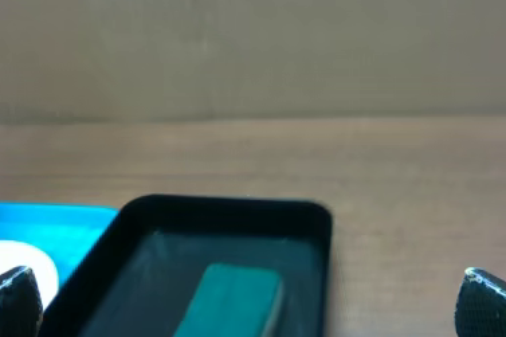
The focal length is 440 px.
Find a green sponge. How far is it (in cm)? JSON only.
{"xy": [224, 333], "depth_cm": 27.0}
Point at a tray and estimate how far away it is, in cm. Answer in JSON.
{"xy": [113, 314], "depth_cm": 32.7}
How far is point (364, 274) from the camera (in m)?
0.342
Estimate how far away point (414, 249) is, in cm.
36.3
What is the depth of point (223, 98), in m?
0.646
